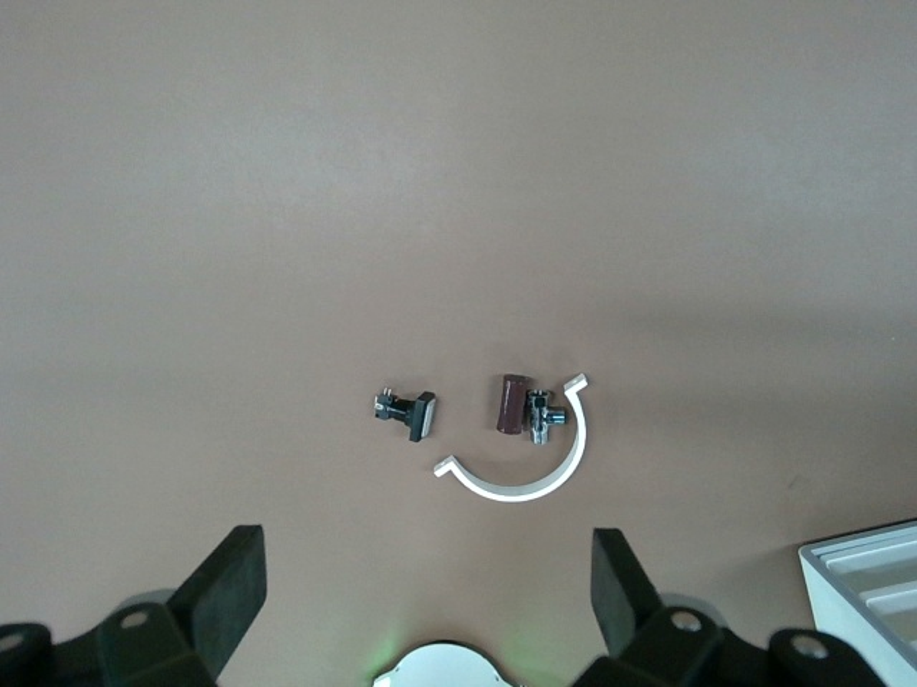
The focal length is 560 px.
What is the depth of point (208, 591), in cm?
11.6
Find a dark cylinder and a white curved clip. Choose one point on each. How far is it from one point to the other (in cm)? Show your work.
Dark cylinder: pixel (510, 418), depth ≈ 60.0 cm
White curved clip: pixel (513, 493), depth ≈ 63.0 cm
Difference across the image ≈ 8.9 cm
Depth difference = 63.0 - 60.0 = 3.0 cm
Straight-line distance = √(difference across the image² + depth difference²) = √(8.9² + 3.0²) = 9.4 cm
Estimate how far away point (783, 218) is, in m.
0.561
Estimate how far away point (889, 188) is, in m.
0.548
